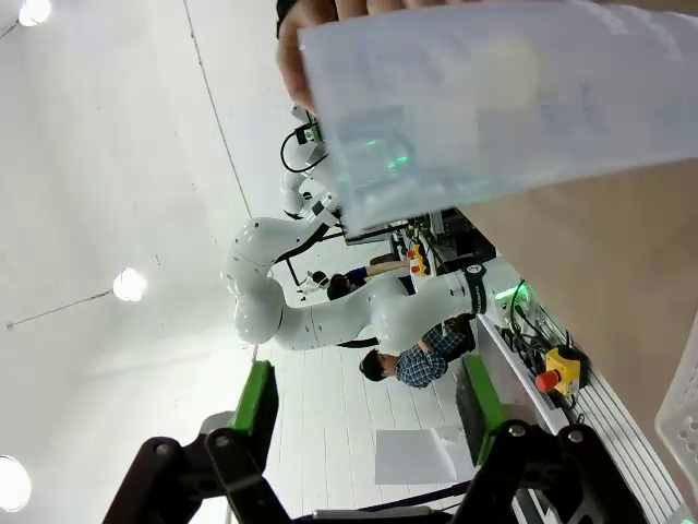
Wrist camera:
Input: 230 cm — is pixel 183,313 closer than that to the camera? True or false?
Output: false
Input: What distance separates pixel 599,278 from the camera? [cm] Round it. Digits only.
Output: 38
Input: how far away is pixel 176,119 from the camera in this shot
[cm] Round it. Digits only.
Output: 378
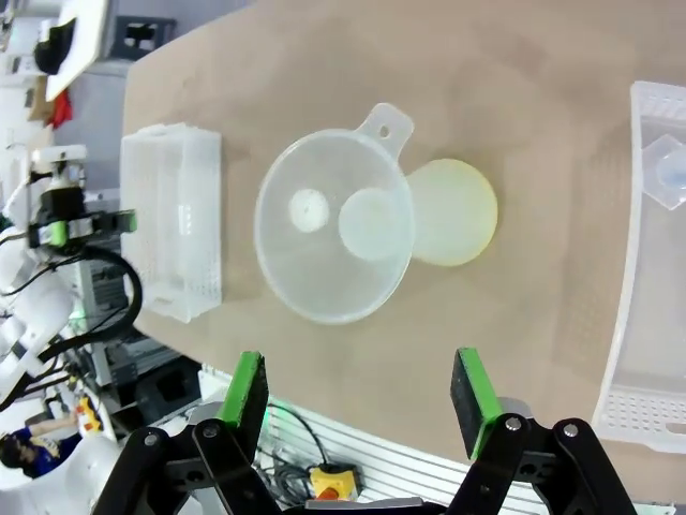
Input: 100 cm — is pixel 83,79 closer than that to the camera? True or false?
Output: false
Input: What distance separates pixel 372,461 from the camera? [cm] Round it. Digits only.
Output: 67
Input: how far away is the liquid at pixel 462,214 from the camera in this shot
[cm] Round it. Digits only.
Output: 36
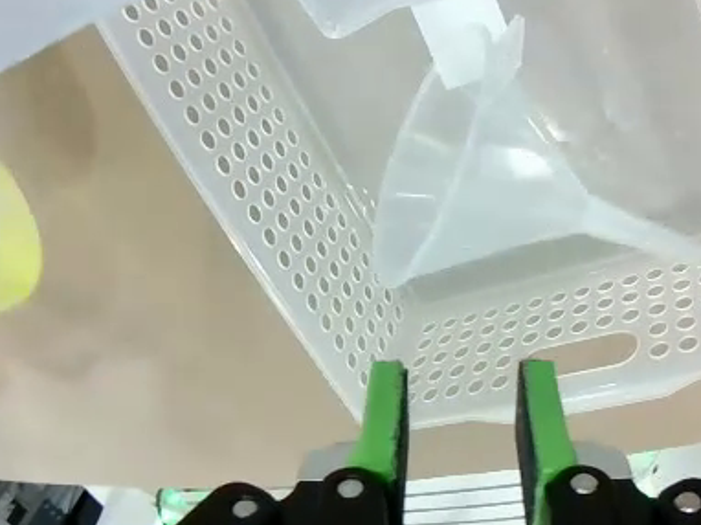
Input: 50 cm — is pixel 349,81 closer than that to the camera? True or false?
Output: true
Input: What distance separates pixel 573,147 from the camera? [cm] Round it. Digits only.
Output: 28
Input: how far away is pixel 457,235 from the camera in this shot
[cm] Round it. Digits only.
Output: 32
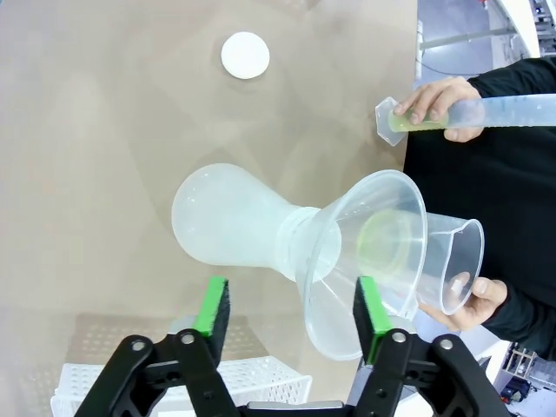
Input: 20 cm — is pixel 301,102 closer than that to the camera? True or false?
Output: false
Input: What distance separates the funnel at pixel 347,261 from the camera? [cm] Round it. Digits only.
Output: 20
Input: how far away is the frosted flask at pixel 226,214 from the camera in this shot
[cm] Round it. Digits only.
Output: 34
